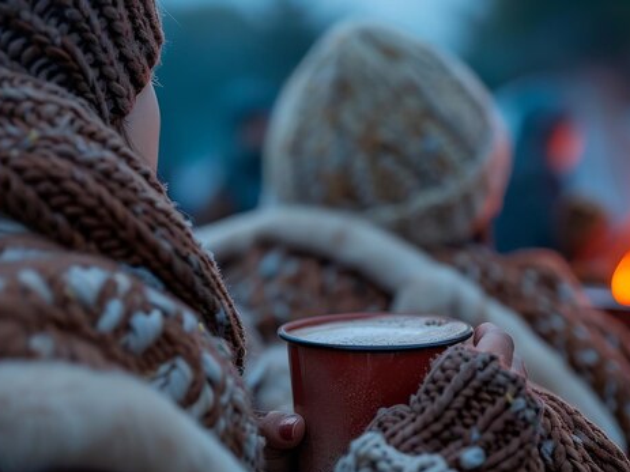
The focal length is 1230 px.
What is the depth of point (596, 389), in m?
0.909
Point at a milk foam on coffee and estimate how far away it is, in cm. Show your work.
Pixel: (384, 332)
Opposite edges: (291, 333), (468, 329)
Size in pixels = √((468 - 291)² + (333 - 329)²) = 177 px
Actual size ≈ 9.5 cm
Distance = focal length · actual size / size in pixels = 1230 · 9.5 / 177 = 66.0 cm
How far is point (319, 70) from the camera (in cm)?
98.0
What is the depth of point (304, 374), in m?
0.646
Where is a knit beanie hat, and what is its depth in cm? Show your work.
Pixel: (387, 136)
Opposite edges: (280, 95), (504, 180)
Size in pixels = √((504 - 280)² + (180 - 95)²) = 240 px
Actual size ≈ 18.6 cm
Distance = focal length · actual size / size in pixels = 1230 · 18.6 / 240 = 95.3 cm
